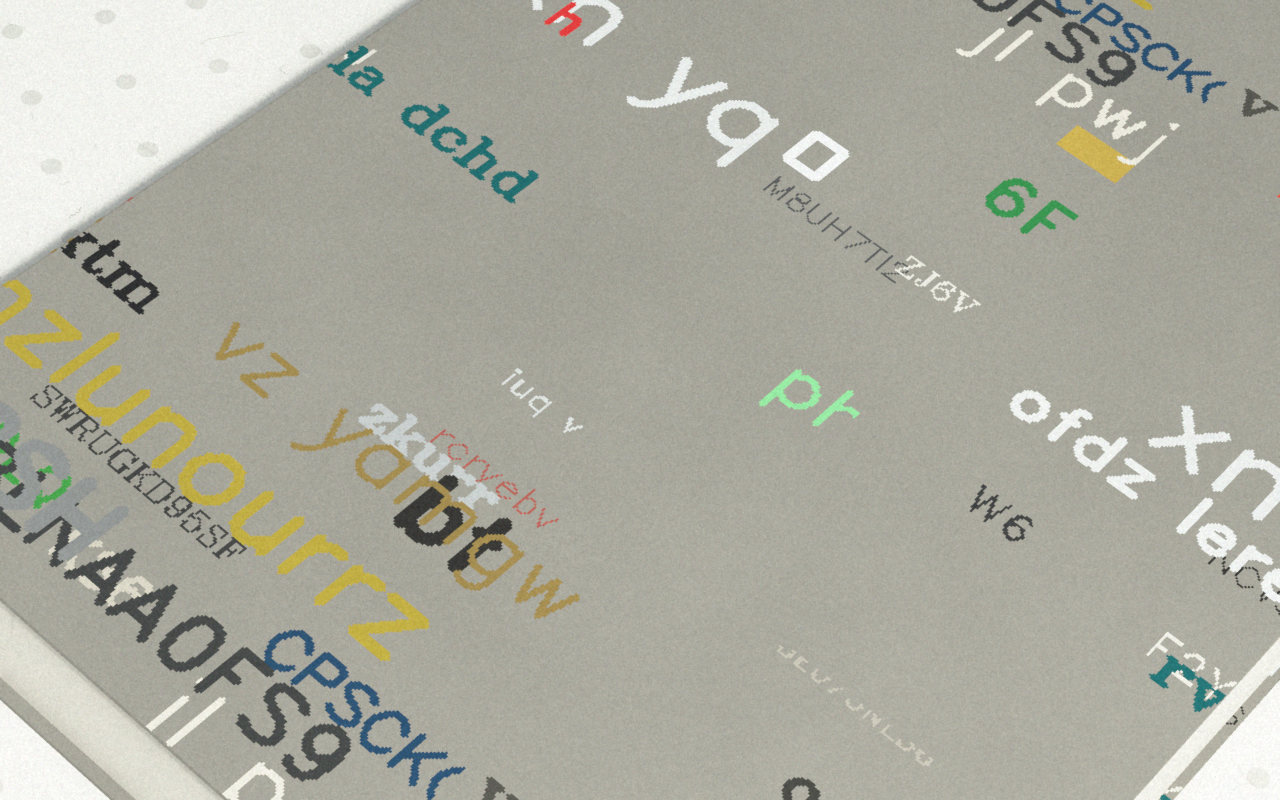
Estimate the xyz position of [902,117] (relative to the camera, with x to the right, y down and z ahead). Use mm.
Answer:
(40, -43, 415)

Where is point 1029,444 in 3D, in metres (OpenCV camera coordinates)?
(0.054, 0.006, 0.379)

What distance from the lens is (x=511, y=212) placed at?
39.5cm

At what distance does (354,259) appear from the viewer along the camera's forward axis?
0.39 m

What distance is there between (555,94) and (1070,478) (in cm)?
9.7

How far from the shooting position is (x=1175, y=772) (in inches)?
14.79

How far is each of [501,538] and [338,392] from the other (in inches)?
1.26

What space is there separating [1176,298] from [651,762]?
112mm

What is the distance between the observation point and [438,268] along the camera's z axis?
387mm

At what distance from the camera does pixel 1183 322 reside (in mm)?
396

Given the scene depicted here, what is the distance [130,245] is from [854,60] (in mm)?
115

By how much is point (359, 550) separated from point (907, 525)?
0.07 metres

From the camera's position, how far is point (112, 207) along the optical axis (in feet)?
1.39

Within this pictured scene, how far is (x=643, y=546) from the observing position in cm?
36.1

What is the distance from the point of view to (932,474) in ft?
1.23

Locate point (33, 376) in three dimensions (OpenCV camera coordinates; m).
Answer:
(-0.081, -0.003, 0.368)

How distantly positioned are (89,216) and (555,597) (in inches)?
4.48

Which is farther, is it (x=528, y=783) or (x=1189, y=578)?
(x=1189, y=578)

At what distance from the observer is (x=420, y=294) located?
1.259ft
